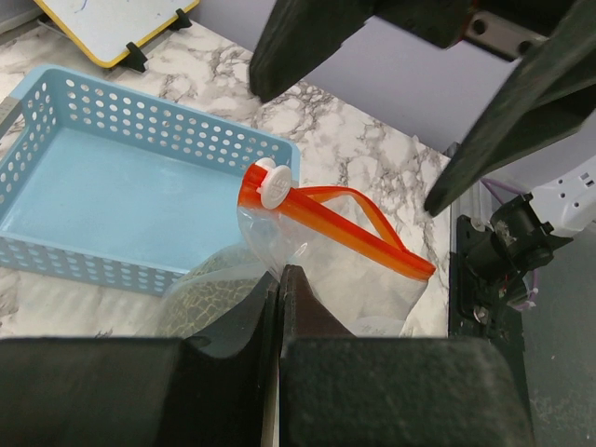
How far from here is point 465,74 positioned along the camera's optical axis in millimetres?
661

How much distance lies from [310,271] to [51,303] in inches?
11.84

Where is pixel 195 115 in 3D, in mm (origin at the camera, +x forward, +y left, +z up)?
(429, 125, 134)

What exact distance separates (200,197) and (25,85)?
208 millimetres

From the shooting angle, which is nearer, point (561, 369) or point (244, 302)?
point (244, 302)

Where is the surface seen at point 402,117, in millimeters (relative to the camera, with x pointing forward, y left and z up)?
(754, -210, 229)

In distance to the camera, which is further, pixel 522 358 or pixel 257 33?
pixel 257 33

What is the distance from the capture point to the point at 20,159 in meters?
0.37

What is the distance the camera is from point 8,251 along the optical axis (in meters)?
0.30

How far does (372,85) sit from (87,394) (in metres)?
0.77

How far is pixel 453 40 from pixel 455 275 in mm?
465

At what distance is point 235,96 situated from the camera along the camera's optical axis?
59.9 cm

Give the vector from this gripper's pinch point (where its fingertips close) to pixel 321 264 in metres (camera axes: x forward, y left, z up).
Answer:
(0.016, -0.016, 0.002)

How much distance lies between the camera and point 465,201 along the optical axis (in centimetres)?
67.0

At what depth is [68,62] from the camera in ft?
1.66

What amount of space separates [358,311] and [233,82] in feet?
1.77

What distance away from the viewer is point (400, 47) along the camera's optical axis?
0.66 meters

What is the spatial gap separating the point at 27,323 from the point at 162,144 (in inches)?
9.73

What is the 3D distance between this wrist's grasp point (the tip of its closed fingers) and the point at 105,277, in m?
0.26

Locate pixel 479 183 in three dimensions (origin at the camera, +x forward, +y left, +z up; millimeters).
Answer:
(721, -353, 88)

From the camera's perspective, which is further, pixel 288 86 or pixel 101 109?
pixel 101 109

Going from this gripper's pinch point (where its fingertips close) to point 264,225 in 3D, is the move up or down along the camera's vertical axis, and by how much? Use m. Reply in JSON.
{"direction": "up", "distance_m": 0.019}

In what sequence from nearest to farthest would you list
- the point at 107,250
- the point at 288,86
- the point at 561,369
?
1. the point at 288,86
2. the point at 107,250
3. the point at 561,369

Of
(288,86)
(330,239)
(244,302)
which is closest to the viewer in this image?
(244,302)

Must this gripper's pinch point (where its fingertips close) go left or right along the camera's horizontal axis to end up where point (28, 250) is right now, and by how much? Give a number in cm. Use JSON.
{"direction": "left", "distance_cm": 21.9}

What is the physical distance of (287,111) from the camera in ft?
2.06

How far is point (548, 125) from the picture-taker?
0.13 metres
